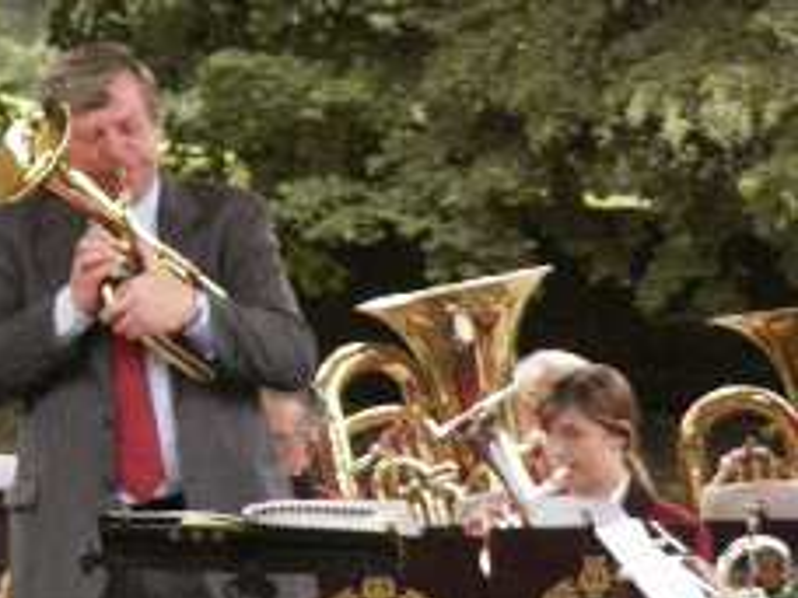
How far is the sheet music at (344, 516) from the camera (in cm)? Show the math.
Edges: (242, 510), (425, 520)
Actual size ~ 35.8 cm
Size in pixels = sqrt((425 - 242)**2 + (520 - 510)**2) = 183 px
Focal length ~ 8280 px
Depth = focal length * actual size / size in pixels = 8280 * 35.8 / 183 = 1619.8 cm
